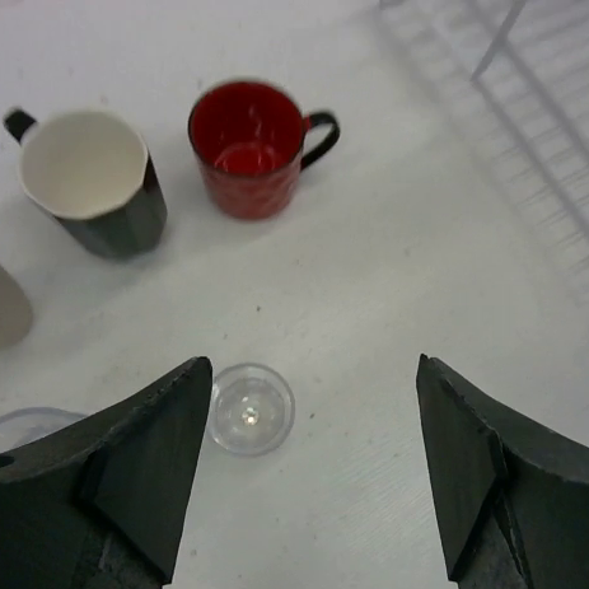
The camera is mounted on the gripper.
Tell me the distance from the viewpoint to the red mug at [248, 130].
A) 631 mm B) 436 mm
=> B
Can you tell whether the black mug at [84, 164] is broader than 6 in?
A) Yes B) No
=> B
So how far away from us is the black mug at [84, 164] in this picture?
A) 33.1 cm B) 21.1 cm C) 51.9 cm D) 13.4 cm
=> A
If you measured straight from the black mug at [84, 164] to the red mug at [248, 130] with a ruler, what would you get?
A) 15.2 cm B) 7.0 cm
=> A
